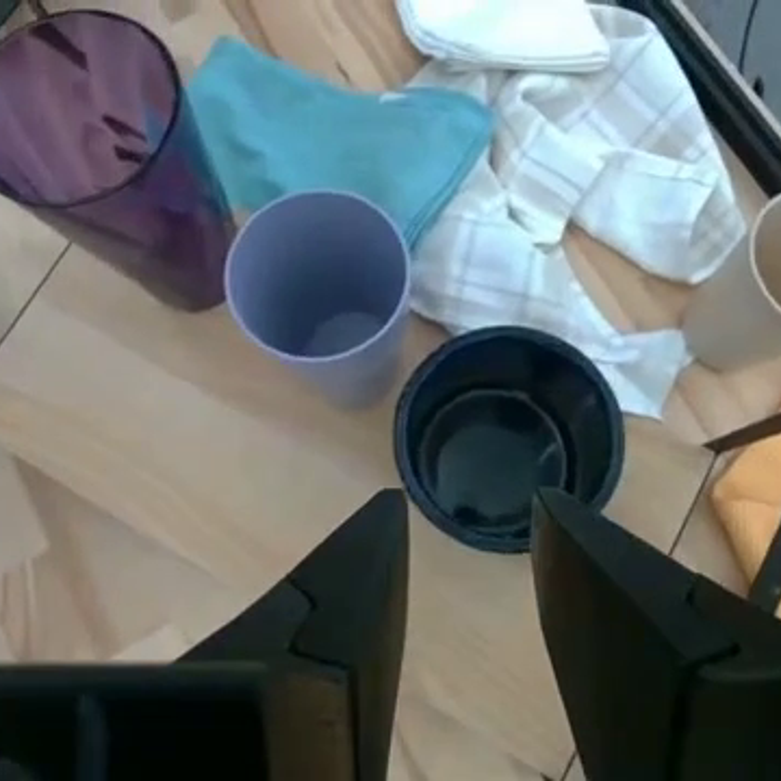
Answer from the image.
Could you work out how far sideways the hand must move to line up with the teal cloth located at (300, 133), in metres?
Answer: 0.090 metres to the left.
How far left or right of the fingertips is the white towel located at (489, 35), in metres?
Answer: 0.038 metres to the right.
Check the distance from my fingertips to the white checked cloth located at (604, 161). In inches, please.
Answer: ~16.6 inches.
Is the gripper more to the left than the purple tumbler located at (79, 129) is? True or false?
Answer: False.
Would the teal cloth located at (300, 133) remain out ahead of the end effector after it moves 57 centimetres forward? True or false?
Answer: False.
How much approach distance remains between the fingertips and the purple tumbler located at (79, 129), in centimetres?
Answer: ~25.5 centimetres.
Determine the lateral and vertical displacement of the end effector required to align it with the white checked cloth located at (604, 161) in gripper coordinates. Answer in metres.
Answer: 0.117 metres to the right, then 0.037 metres up.
